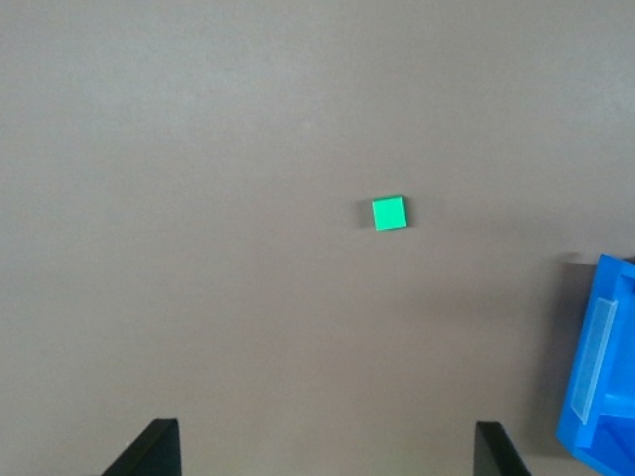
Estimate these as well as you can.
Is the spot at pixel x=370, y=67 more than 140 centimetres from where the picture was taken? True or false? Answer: False
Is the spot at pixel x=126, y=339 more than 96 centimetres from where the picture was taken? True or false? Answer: False
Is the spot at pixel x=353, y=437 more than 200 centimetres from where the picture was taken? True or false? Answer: False
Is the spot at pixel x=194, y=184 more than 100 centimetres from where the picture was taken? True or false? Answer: False
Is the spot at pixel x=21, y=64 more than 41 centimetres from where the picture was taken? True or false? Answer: True
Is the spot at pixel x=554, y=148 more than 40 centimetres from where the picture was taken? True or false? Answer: True
